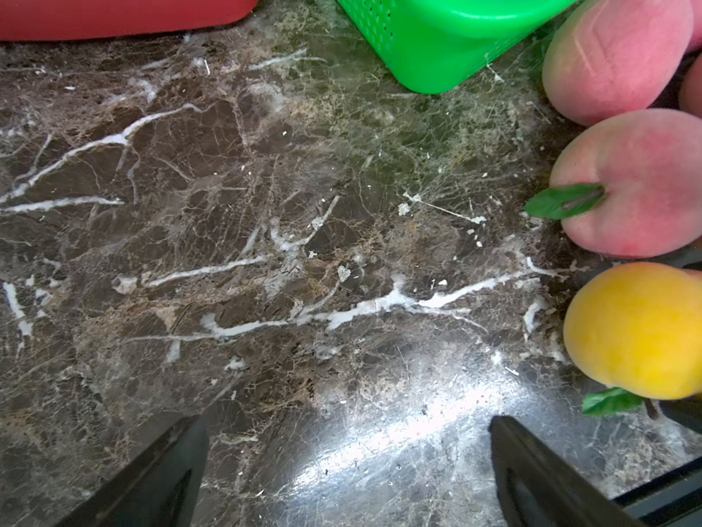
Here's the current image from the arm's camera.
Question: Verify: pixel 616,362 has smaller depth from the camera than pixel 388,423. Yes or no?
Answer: Yes.

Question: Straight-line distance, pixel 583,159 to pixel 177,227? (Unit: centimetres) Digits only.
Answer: 27.0

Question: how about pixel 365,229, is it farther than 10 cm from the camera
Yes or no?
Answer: Yes.

